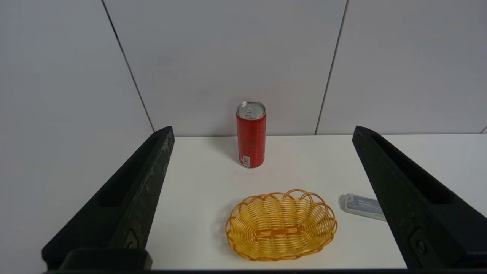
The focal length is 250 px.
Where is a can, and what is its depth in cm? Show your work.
Position in the image: (251, 109)
Edge pixels: (237, 134), (265, 134)
Size in the image = 265 - 237 = 28 px
True size ≈ 5.3 cm
Depth = focal length * true size / size in the image = 250 * 5.3 / 28 = 47.3 cm
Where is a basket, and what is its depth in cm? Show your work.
Position in the image: (281, 225)
Edge pixels: (226, 234), (335, 217)
Size in the image = sqrt((335 - 226)^2 + (234 - 217)^2) = 110 px
True size ≈ 18.1 cm
Depth = focal length * true size / size in the image = 250 * 18.1 / 110 = 41.1 cm
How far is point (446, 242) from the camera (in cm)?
6.7
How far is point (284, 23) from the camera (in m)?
0.419
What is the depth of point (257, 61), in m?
0.472
